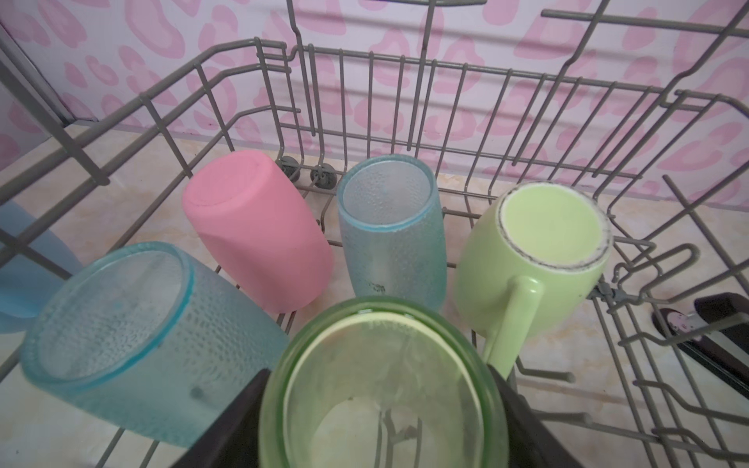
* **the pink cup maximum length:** 12.1 cm
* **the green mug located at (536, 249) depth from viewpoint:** 13.9 cm
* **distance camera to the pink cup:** 16.1 cm
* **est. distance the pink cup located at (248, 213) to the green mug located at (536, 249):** 16.7 cm
